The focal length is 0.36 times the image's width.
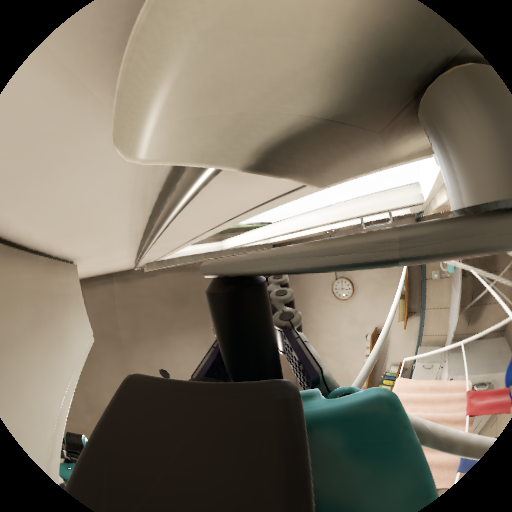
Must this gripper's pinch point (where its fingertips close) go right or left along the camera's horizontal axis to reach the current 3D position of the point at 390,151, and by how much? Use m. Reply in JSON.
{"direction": "right", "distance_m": 0.033}

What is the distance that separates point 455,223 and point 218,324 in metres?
0.063

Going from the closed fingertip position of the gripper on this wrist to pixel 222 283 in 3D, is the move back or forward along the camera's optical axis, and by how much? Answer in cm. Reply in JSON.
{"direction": "back", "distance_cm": 9.2}

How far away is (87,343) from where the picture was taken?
26.4 cm

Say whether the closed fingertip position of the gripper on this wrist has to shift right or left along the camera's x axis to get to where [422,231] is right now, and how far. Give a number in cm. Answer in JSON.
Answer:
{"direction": "right", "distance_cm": 1.8}

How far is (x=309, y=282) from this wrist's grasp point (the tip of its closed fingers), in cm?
245.3

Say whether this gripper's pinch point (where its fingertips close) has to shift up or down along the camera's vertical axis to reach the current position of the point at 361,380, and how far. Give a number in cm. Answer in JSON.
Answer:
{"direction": "down", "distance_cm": 4.6}

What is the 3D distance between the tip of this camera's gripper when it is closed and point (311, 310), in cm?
259.3

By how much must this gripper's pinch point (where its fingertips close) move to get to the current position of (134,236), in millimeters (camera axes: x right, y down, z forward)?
(-212, -60, 116)

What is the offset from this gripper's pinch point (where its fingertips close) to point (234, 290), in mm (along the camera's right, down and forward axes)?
(-10, -16, -95)

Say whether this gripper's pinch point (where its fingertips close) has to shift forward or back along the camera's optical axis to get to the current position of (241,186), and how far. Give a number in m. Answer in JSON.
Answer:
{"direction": "forward", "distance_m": 0.020}

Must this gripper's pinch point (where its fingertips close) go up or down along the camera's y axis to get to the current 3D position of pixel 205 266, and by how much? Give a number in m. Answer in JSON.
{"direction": "up", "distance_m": 0.023}

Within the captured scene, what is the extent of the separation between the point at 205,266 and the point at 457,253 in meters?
0.065

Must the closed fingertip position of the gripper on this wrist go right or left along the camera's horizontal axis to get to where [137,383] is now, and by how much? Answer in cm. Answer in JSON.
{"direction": "left", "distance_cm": 2.4}

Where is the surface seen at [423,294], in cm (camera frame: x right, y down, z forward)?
(172.5, 39.6, 128.8)

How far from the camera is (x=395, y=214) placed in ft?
2.502

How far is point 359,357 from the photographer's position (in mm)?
1932

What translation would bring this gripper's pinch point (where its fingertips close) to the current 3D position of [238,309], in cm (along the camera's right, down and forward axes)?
(-0.9, -1.0, -9.5)

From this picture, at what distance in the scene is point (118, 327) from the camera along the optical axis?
4.475 ft
